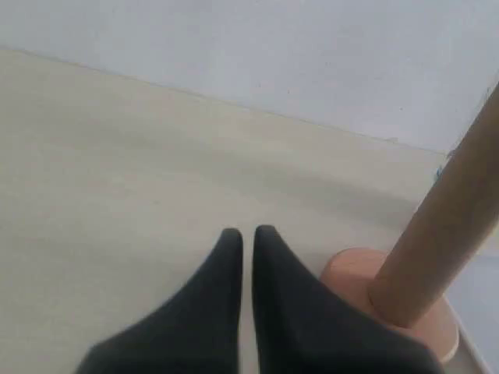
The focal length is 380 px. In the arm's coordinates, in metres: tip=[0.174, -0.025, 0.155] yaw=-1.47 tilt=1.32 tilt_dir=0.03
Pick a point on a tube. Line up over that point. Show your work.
Tube: at (444, 226)
Spot straight below the gripper: below the picture
Offset right in the picture: about 0.151 m
Offset up in the picture: about 0.113 m
Picture right, in the arm's axes = (cos(yaw), sin(yaw)) = (cos(-1.47), sin(-1.47)) = (0.101, -0.995)
Picture up, in the arm's axes = (-sin(yaw), cos(yaw)) = (0.995, 0.101)
Move = offset right * picture right + offset up * picture up = 0.151 * (0.101, -0.995) + 0.113 * (0.995, 0.101) = (0.128, -0.139) m
Target = tip + move = (0.174, -0.025) + (0.128, -0.139) = (0.302, -0.164) m
Length of the move = sqrt(0.128^2 + (-0.139)^2) = 0.189 m
Lined up to begin with (within 0.02 m)? 0.189 >= 0.02, so no
